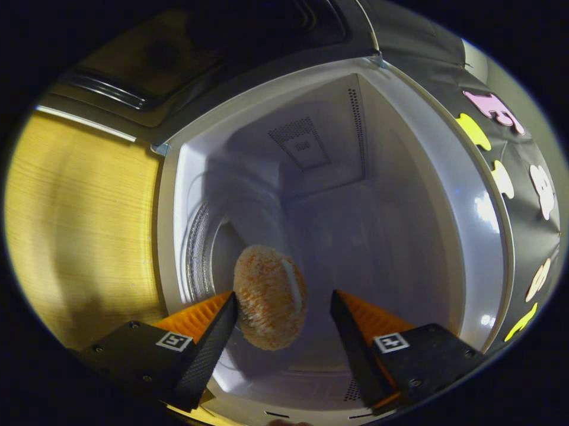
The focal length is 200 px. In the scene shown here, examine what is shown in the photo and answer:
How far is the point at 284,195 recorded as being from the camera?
329 millimetres

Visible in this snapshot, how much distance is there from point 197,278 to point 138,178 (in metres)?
0.13

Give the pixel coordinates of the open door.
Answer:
(154,71)

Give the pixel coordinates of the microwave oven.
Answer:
(475, 195)

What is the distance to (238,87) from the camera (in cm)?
11.4

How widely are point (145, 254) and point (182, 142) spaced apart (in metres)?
0.13

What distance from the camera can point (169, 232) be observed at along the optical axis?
0.13 metres

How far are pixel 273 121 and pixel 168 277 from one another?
18.1 cm

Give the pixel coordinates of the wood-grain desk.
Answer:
(78, 231)

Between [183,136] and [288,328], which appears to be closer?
[288,328]

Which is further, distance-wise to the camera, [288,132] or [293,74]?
[288,132]

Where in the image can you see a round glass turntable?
(197, 255)

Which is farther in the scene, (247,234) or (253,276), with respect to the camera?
(247,234)

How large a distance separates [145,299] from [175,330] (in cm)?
7.9

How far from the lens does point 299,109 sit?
0.14 metres

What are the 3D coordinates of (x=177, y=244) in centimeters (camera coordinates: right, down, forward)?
(-8.5, 2.8, 13.1)

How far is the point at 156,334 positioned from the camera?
6.0 centimetres

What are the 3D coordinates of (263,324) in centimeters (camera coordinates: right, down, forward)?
(-1.5, 9.0, 11.2)

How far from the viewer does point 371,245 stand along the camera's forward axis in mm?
318

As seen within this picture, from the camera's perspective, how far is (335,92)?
12.2cm

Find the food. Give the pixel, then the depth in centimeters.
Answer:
(269, 295), 12.2 centimeters

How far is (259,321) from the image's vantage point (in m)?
0.11
